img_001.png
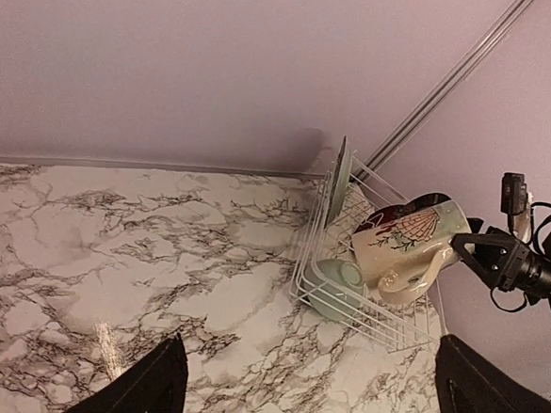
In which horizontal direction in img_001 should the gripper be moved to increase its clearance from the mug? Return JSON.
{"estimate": "left"}

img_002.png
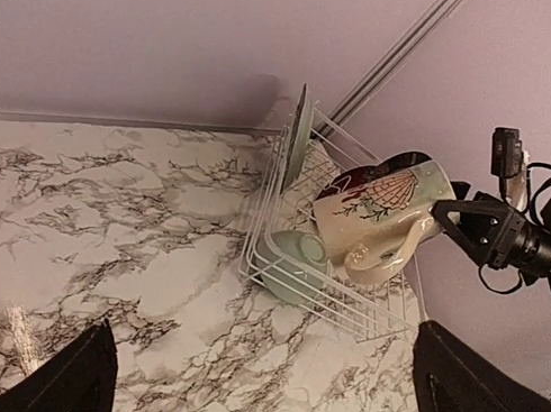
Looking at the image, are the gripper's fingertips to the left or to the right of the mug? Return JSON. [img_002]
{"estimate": "left"}

